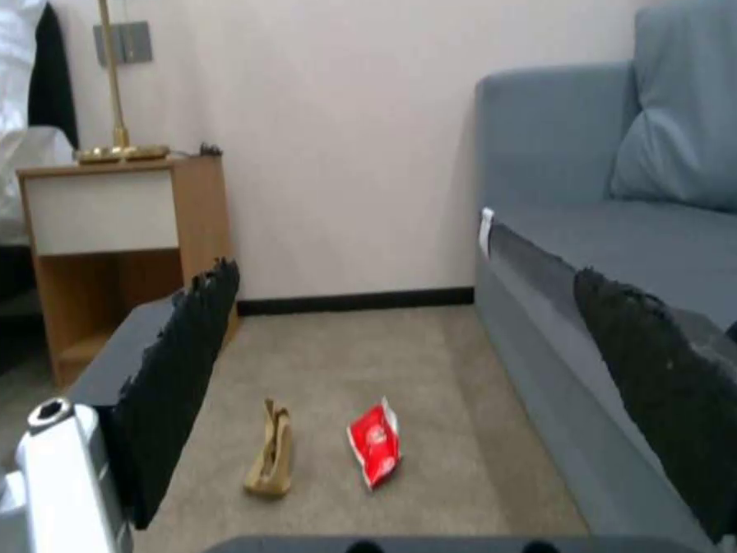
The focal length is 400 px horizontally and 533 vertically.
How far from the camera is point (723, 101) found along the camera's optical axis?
846mm

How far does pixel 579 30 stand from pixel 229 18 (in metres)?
1.108

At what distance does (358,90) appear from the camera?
1295 millimetres

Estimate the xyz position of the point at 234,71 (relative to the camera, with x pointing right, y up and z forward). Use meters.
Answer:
(-0.436, 0.502, 1.293)

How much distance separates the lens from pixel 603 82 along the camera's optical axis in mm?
1110

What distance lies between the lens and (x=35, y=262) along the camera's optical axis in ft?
3.281

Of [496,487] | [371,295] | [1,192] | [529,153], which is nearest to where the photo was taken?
[496,487]

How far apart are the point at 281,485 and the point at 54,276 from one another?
0.811 meters

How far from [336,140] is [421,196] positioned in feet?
1.047

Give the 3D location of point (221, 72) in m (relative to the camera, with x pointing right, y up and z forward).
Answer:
(-0.480, 0.499, 1.294)

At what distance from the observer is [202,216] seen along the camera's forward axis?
1.111 m

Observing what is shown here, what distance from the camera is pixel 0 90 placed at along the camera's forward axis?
3.515 feet

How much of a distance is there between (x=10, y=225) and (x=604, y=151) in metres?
1.562

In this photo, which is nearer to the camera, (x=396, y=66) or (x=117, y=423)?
(x=117, y=423)

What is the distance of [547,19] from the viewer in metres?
1.240

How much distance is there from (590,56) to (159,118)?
141.0cm

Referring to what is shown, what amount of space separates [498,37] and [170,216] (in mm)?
1043

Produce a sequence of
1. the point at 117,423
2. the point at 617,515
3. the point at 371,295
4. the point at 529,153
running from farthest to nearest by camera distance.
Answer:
the point at 371,295
the point at 529,153
the point at 617,515
the point at 117,423

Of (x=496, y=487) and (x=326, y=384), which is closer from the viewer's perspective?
(x=496, y=487)

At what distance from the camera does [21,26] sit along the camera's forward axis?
45.75 inches

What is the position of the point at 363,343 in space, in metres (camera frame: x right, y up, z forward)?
(-0.017, -0.152, 1.198)

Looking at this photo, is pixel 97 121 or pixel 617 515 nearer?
pixel 617 515

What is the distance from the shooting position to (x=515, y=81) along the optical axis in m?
1.142
